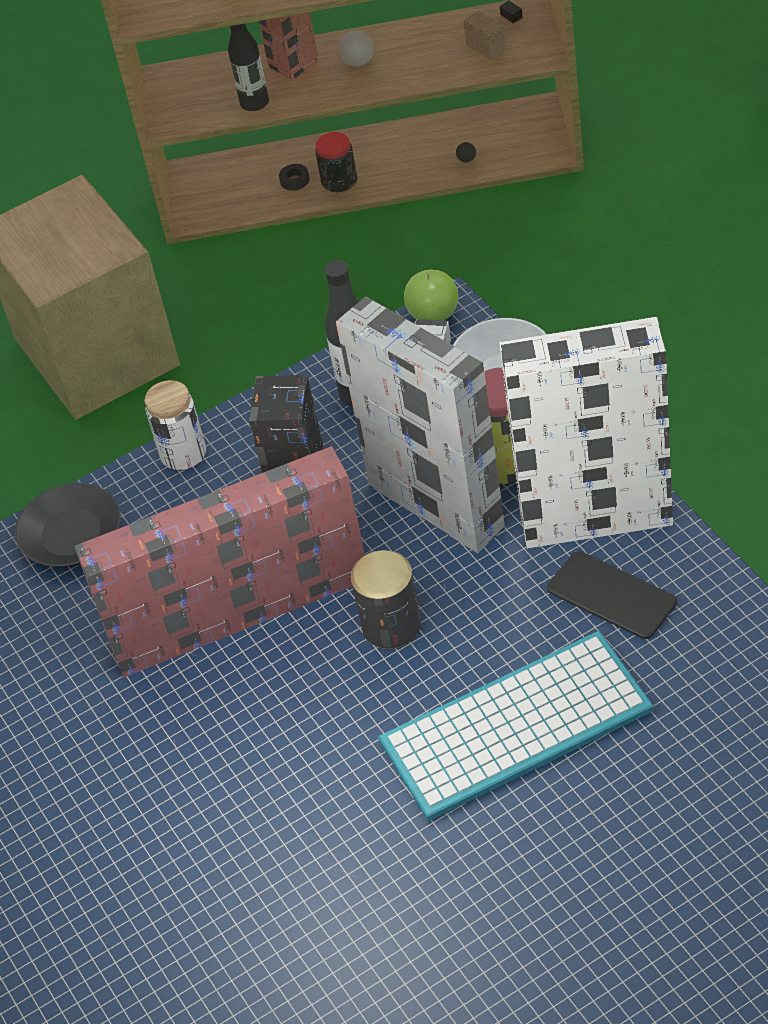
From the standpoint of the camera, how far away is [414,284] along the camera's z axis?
3.036m

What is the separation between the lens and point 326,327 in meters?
2.897

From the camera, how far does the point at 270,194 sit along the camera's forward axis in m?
4.696

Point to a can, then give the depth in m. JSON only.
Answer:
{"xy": [386, 599], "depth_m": 2.642}

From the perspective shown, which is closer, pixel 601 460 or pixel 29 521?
pixel 601 460

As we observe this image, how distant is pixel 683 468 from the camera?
13.402ft

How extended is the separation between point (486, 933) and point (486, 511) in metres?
0.563

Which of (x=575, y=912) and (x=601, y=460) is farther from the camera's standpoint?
(x=601, y=460)

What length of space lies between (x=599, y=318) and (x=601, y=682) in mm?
1833

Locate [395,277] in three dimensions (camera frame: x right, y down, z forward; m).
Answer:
(0.023, -0.478, 4.507)

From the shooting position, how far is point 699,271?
14.462 feet

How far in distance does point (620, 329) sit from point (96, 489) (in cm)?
76.4

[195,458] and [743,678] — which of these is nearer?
[743,678]

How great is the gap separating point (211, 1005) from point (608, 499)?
2.589ft

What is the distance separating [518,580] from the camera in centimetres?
276.6

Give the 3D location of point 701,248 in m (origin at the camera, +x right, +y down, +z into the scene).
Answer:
(0.639, -0.530, 4.449)

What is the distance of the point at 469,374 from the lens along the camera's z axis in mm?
2581

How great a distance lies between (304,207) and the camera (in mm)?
4656

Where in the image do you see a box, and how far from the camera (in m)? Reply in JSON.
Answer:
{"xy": [224, 561], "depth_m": 2.666}
